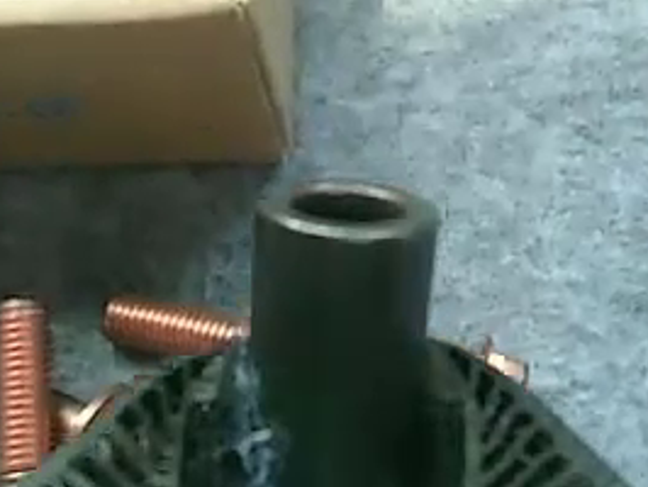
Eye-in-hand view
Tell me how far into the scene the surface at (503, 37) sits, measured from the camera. roughly 21.8 centimetres
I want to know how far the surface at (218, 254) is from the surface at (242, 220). roughly 0.8 centimetres
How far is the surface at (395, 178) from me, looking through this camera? roughly 20.9 centimetres
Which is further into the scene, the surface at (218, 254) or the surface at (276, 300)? the surface at (218, 254)
